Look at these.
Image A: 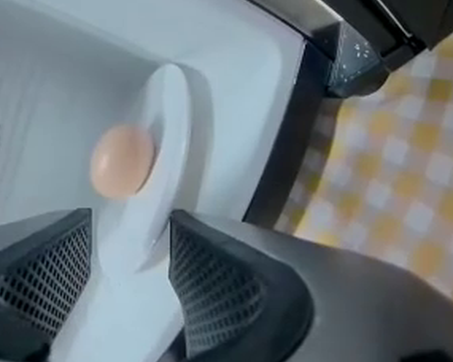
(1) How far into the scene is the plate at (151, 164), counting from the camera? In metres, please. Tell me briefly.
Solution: Close to 0.143 m.
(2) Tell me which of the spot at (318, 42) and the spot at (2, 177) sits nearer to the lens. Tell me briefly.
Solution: The spot at (318, 42) is nearer.
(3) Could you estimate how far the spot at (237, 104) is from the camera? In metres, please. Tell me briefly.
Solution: That's 0.103 m.
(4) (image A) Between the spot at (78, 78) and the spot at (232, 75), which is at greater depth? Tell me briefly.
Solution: The spot at (78, 78) is further.
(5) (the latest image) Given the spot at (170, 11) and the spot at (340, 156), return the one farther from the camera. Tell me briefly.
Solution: The spot at (340, 156).
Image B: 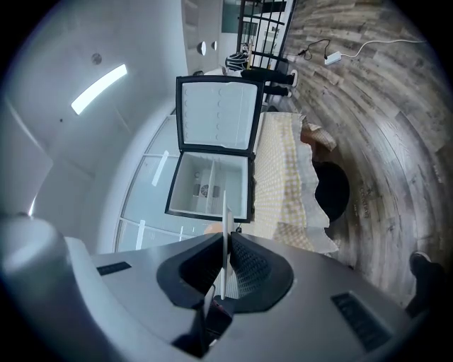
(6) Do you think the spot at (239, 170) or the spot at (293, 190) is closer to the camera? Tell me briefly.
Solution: Pretty sure it's the spot at (293, 190).
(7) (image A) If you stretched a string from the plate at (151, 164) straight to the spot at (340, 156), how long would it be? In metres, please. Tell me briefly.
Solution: About 0.102 m.
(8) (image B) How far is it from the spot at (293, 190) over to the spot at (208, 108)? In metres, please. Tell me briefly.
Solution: About 0.555 m, straight-line.
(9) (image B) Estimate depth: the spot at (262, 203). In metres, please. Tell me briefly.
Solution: It's 0.462 m away.
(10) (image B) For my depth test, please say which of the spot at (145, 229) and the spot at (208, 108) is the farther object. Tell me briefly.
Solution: The spot at (145, 229) is the more distant one.
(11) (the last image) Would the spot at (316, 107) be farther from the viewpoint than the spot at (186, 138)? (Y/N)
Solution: Y
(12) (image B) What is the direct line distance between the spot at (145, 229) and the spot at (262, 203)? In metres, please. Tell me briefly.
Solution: 1.479 m or so.
